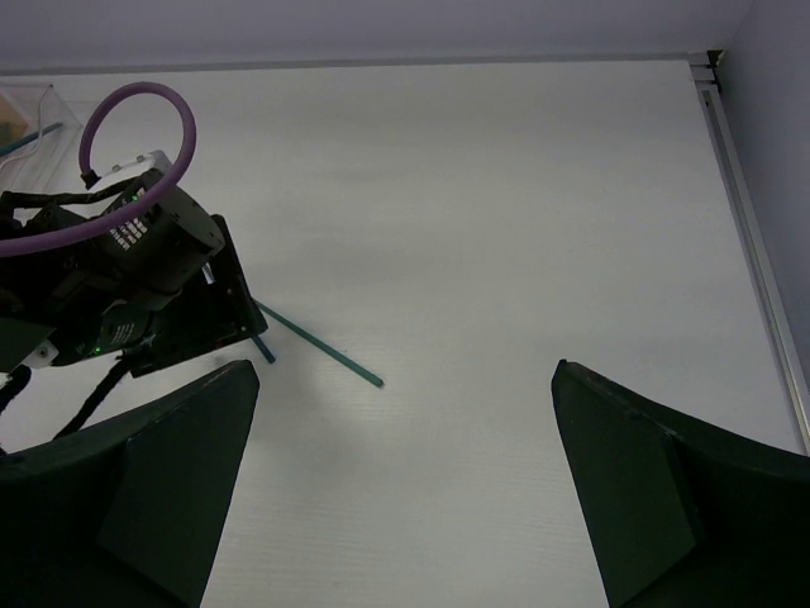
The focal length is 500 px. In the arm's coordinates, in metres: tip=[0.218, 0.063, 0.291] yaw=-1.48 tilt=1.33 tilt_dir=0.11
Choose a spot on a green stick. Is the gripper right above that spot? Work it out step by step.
Green stick: at (323, 345)
Going straight down, the gripper lands at: (431, 489)
Gap right in the image: about -0.099 m
Gap up in the image: about 0.132 m
Image right, in the arm's axes = (cos(yaw), sin(yaw)) = (cos(-1.48), sin(-1.48)) = (0.091, -0.996)
Image up, in the arm's axes = (-sin(yaw), cos(yaw)) = (0.996, 0.091)
Move = gap right * image right + gap up * image up = -0.099 * (0.091, -0.996) + 0.132 * (0.996, 0.091) = (0.122, 0.111) m
New position = tip + move = (0.218, 0.063) + (0.122, 0.111) = (0.340, 0.174) m
Length of the move = sqrt(0.122^2 + 0.111^2) = 0.165 m
Lined up (within 0.02 m)? 0.165 >= 0.02, so no
